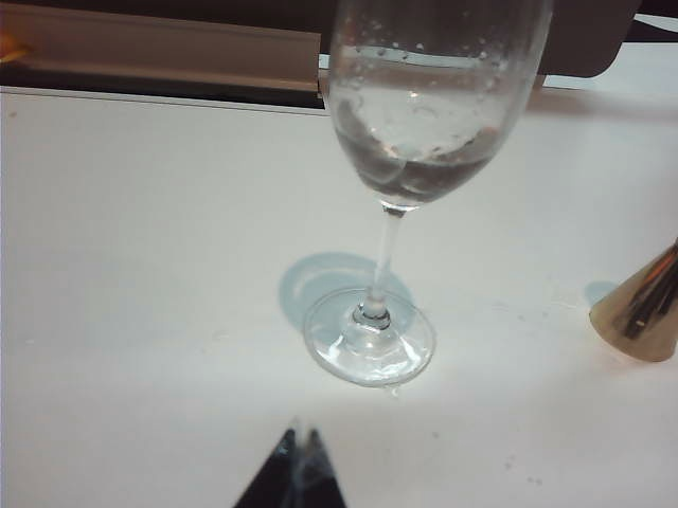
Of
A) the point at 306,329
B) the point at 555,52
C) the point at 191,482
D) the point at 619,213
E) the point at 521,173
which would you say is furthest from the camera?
the point at 555,52

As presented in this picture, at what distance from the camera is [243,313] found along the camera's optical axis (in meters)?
0.281

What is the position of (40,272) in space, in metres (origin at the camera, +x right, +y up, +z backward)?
(-0.182, -0.010, -0.287)

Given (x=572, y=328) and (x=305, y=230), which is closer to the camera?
(x=572, y=328)

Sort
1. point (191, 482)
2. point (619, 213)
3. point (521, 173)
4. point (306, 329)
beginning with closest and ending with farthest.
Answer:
point (191, 482)
point (306, 329)
point (619, 213)
point (521, 173)

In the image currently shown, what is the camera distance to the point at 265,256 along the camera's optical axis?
0.324 meters

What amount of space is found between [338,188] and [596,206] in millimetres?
235

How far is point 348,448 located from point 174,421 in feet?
0.266

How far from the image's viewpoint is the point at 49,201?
342mm

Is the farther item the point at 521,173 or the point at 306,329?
the point at 521,173

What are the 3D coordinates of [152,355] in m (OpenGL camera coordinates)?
(-0.102, -0.052, -0.250)

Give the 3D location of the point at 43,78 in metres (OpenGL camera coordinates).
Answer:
(-0.320, 0.186, -0.508)

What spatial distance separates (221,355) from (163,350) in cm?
3.0

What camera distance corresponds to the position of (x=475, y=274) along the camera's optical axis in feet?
1.108

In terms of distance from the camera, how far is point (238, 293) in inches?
11.54

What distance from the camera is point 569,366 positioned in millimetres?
281

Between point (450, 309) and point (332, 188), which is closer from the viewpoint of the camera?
point (450, 309)

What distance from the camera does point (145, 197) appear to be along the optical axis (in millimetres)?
361

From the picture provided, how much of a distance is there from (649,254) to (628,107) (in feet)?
1.281

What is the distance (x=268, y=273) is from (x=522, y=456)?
7.03 inches

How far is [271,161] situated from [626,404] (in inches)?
12.68

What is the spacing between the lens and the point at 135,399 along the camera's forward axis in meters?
0.229

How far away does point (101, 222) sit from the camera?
0.331 m
